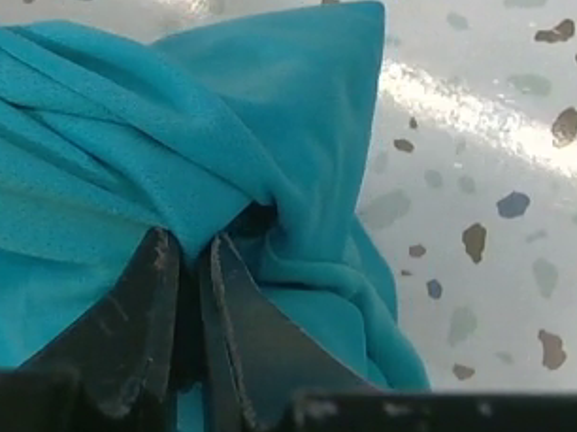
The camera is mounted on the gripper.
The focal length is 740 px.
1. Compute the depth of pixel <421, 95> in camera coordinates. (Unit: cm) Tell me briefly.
38.4 cm.
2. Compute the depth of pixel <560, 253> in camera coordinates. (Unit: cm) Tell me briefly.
38.2 cm.
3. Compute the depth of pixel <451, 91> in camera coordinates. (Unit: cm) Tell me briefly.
38.3 cm.
